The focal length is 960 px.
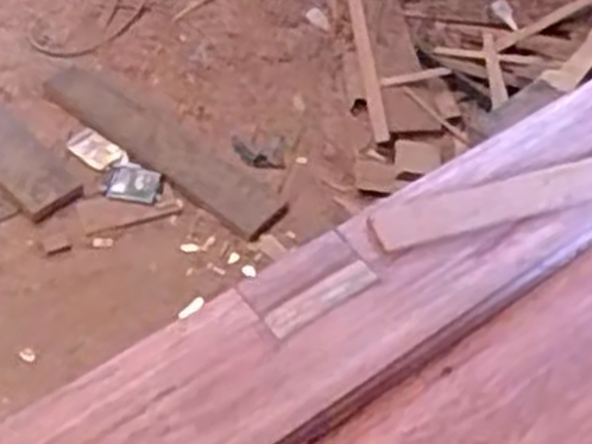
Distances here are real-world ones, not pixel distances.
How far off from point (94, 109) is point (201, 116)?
0.721 feet

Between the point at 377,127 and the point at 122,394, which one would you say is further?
the point at 377,127

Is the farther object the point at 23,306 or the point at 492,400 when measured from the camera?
the point at 23,306

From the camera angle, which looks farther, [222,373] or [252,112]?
[252,112]

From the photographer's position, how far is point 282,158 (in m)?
1.896

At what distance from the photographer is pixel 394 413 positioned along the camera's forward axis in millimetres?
611

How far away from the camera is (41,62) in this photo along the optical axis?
197.0cm

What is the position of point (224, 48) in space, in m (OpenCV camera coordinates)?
(-0.156, -0.378, 2.070)

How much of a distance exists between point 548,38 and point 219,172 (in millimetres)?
798

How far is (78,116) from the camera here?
1914 mm

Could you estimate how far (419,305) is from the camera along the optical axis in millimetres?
657

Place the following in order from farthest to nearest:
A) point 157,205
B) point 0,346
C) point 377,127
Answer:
point 377,127, point 157,205, point 0,346

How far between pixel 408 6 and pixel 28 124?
3.066ft

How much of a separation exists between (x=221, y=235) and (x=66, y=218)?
0.945ft

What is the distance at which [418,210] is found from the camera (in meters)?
0.699

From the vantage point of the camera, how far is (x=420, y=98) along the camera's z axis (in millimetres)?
2013

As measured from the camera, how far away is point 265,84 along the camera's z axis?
6.512 feet

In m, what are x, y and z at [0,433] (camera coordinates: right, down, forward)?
(-0.172, 0.123, 0.561)

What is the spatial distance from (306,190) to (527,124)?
3.413 ft

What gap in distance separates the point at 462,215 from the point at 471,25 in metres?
1.562

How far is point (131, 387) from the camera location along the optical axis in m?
0.589

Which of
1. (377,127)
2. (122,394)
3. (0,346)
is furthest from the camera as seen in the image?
(377,127)

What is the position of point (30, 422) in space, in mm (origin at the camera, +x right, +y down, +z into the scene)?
(-157, 118, 570)
